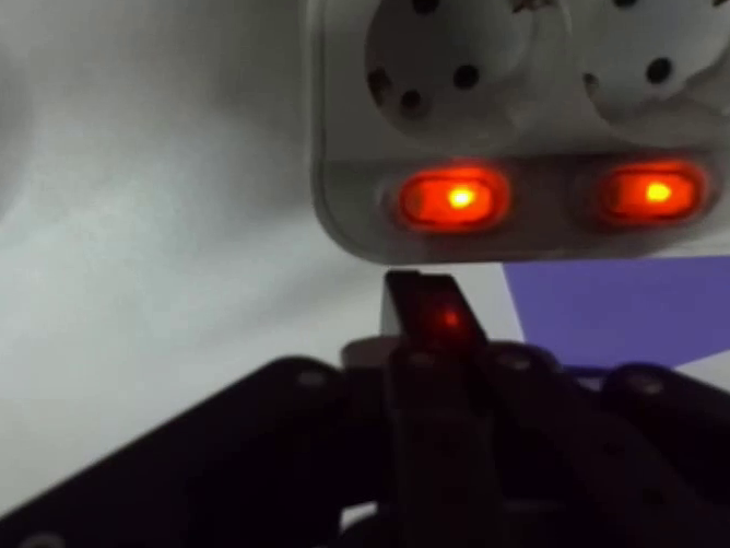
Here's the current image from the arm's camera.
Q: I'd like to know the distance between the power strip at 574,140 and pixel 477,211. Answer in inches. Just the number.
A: 0.9
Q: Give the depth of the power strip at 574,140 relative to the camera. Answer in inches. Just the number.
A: 6.5
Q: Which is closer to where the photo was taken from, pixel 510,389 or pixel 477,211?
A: pixel 510,389
